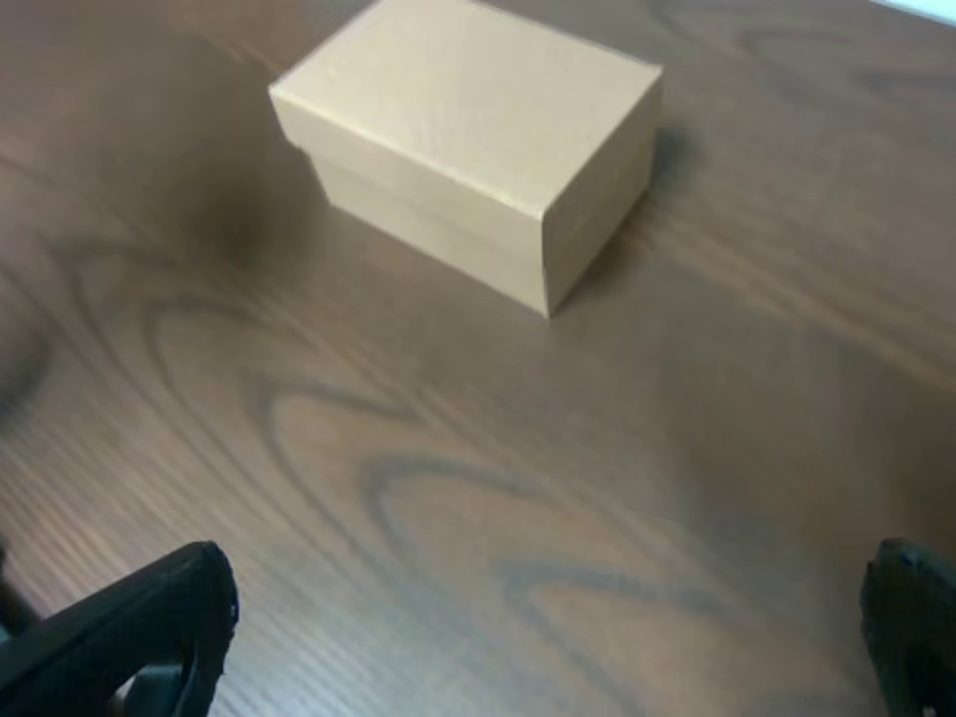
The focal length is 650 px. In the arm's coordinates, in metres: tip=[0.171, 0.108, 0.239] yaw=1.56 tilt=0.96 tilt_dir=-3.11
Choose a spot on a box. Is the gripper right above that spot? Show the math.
Box: pixel (467, 118)
Where the gripper would land: (574, 688)
Gap right in the picture ≈ -0.055 m
Gap up in the picture ≈ 0.278 m
Picture right, in the arm's axes = (cos(yaw), sin(yaw)) = (cos(1.56), sin(1.56)) = (0.011, 1.000)
Picture up, in the arm's axes = (-sin(yaw), cos(yaw)) = (-1.000, 0.011)
Move = gap right × picture right + gap up × picture up = -0.055 × (0.011, 1.000) + 0.278 × (-1.000, 0.011) = (-0.279, -0.052) m
New position = tip + move = (0.171, 0.108) + (-0.279, -0.052) = (-0.108, 0.056) m
Length of the move = √((-0.279)² + (-0.052)²) = 0.284 m
Lined up (within 0.02 m)? 0.284 ≥ 0.02, so no
